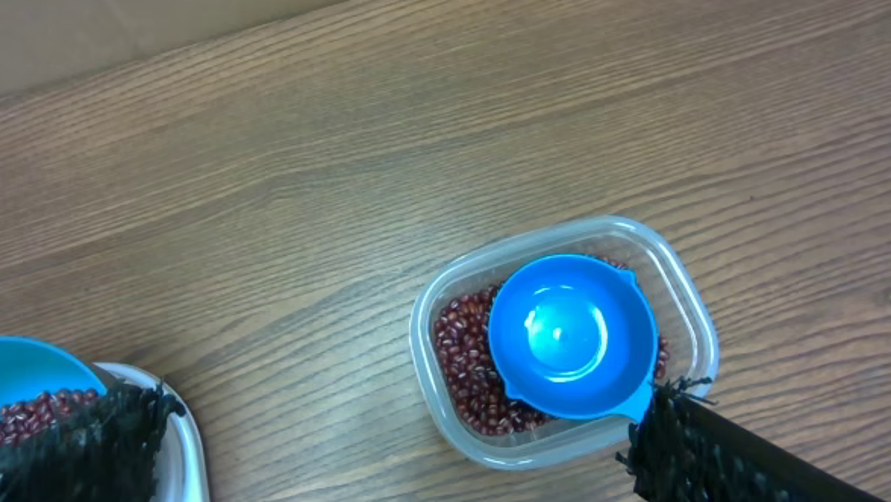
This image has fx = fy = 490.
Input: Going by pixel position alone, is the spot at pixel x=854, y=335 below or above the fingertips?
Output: In the image, the spot at pixel x=854, y=335 is above the fingertips.
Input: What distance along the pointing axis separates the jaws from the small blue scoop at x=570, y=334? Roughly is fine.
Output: Estimated 0.17m.
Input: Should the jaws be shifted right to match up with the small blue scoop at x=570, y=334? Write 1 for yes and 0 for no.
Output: 1
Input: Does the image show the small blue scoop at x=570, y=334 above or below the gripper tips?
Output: The small blue scoop at x=570, y=334 appears above the gripper tips in the image.
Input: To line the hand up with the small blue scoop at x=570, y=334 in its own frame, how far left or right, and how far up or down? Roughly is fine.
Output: Shift 0.10m right and 0.10m down.
